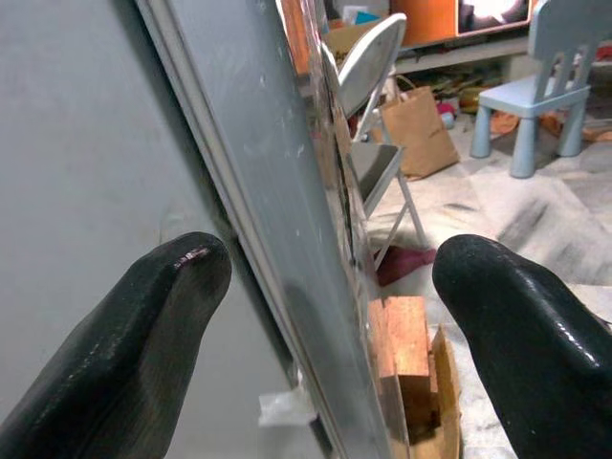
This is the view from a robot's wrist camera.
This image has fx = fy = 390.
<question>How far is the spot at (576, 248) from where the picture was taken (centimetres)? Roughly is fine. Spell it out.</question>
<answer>One hundred ten centimetres</answer>
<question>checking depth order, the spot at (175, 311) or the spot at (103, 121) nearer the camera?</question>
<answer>The spot at (175, 311)</answer>
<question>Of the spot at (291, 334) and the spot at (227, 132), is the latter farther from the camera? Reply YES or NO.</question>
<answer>NO</answer>
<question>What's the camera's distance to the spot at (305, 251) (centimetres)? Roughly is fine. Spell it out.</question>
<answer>Sixteen centimetres</answer>
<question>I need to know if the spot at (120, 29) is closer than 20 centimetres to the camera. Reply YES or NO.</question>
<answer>YES</answer>
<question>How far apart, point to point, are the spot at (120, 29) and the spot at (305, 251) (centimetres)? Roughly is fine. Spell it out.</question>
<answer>Ten centimetres</answer>
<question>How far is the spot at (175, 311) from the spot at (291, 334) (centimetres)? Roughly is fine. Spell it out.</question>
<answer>Twelve centimetres</answer>
